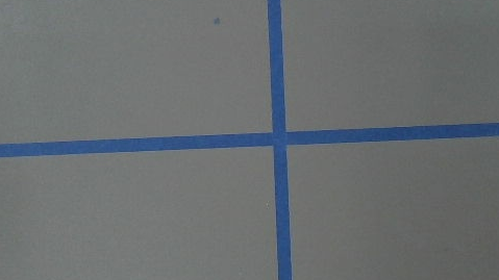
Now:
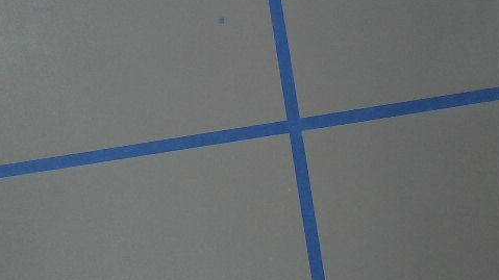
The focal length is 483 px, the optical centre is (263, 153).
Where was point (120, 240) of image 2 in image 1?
[87, 236]
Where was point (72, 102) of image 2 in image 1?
[53, 88]
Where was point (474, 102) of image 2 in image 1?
[465, 136]
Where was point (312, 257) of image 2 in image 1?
[282, 275]
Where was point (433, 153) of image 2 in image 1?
[418, 183]
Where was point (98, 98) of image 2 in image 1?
[80, 87]
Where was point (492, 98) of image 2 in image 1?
[484, 134]
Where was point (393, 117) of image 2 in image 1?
[381, 141]
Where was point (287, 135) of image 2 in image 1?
[270, 148]
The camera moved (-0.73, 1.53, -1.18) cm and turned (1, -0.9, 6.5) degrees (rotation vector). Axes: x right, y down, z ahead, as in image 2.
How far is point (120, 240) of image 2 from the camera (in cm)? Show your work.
In image 1: (87, 236)
Lens distortion: small
With the camera's turn undone = (87, 236) rotated by (-1, 0.9, -6.5) degrees = (106, 263)
Shift in y = 263 - 240 = 23 px
Pixels from centre = 263 - 153 = 110 px
Depth = (focal length * move down - pixels from centre * move ahead) / shift = (483 * 1.53 - 110 * (-1.18)) / 23 = (738.99 - (-129.8)) / 23 = 868.79 / 23 = 37.8 cm
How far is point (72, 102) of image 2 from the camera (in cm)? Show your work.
In image 1: (53, 88)
Lens distortion: small
With the camera's turn undone = (53, 88) rotated by (-1, 0.9, -6.5) degrees = (57, 120)
Shift in y = 120 - 102 = 18 px
Pixels from centre = 120 - 153 = -33 px
Depth = (focal length * move down - pixels from centre * move ahead) / shift = (483 * 1.53 - (-33) * (-1.18)) / 18 = (738.99 - 38.94) / 18 = 700.05 / 18 = 38.9 cm
